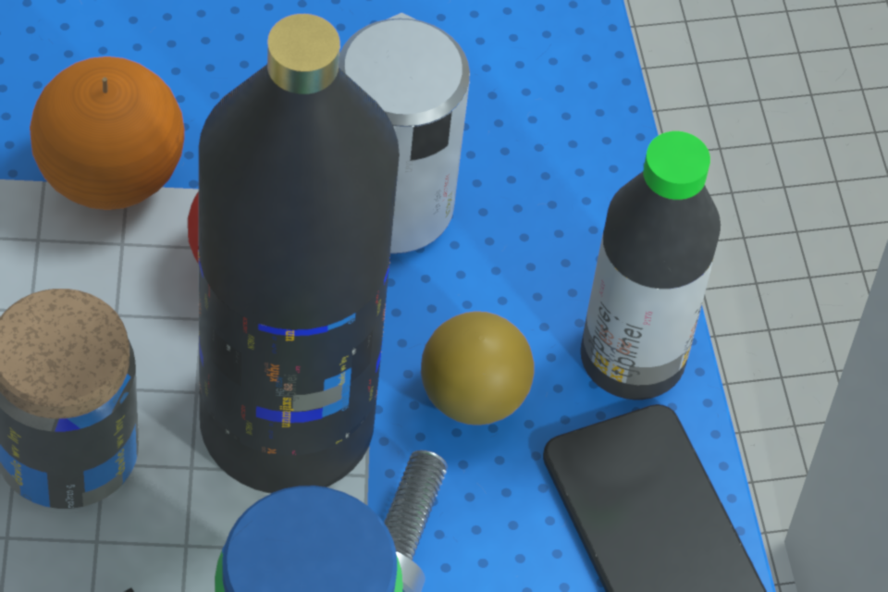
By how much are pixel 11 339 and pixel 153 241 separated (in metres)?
0.171

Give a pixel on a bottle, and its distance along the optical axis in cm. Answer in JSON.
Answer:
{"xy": [293, 265], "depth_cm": 132.0}

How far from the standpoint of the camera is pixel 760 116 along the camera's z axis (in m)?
2.786

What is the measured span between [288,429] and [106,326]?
9.9 cm

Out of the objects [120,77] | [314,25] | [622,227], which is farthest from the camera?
[120,77]

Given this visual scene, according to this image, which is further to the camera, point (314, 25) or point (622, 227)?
point (622, 227)

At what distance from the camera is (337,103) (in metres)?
1.278

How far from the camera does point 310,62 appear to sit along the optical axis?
1.252 meters

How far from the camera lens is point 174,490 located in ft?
4.898

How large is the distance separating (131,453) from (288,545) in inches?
6.75

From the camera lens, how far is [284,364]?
4.564 ft

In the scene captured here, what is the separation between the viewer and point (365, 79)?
4.870 ft

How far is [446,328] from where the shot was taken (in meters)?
1.497

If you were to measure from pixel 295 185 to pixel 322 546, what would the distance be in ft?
0.536

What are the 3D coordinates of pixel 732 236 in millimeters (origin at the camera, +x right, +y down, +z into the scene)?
(258, -53, 2712)

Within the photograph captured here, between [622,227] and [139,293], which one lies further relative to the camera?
[139,293]

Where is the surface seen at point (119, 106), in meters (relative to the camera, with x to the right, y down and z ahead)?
(-0.164, -0.095, 1.527)

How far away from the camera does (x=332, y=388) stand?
4.652 feet
